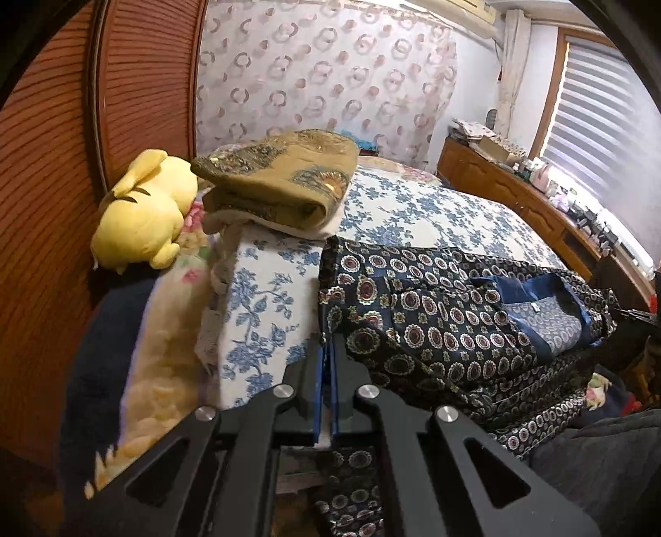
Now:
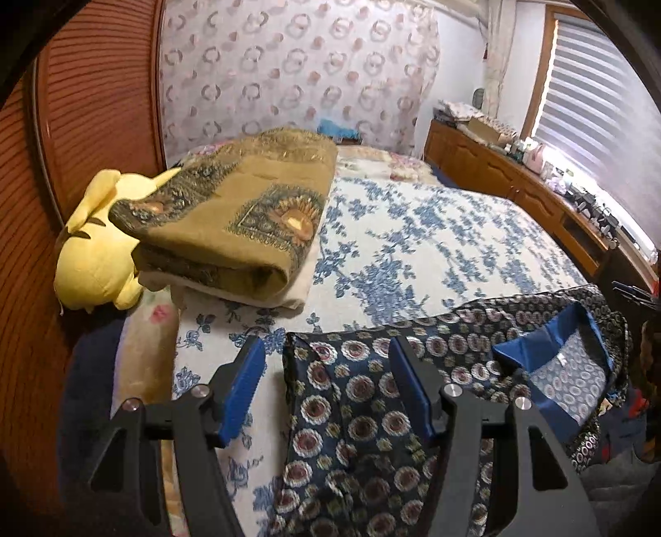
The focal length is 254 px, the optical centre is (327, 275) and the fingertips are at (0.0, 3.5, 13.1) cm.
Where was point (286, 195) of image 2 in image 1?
[324, 170]
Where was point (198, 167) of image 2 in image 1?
[257, 146]
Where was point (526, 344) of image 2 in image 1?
[499, 282]
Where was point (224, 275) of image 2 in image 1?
[279, 212]
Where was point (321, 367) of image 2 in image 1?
[351, 259]
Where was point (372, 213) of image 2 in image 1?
[383, 197]
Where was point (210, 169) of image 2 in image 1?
[267, 148]
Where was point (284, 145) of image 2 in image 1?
[319, 141]
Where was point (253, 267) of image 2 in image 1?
[304, 202]
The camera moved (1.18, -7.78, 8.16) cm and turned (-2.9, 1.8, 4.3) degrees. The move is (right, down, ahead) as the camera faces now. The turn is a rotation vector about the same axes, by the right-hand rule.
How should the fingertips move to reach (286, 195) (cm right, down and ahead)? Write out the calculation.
Match in image 1: (324, 170)
Lens distortion: too large to triangulate
Depth by eye: about 22.3 cm
Right of the camera: about -3.8 cm
Down from the camera: about -7.3 cm
From the fingertips = (right, down, depth) - fingertips = (-3.8, -7.3, 22.3) - (0.0, 3.5, 13.1) = (-3.8, -10.8, 9.2) cm
Between the fingers? no
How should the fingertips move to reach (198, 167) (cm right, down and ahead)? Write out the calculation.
Match in image 1: (257, 146)
Lens distortion: too large to triangulate
Depth by eye: about 23.0 cm
Right of the camera: about -13.9 cm
Down from the camera: about -11.6 cm
From the fingertips = (right, down, depth) - fingertips = (-13.9, -11.6, 23.0) - (0.0, 3.5, 13.1) = (-13.9, -15.1, 9.9) cm
Between the fingers? no
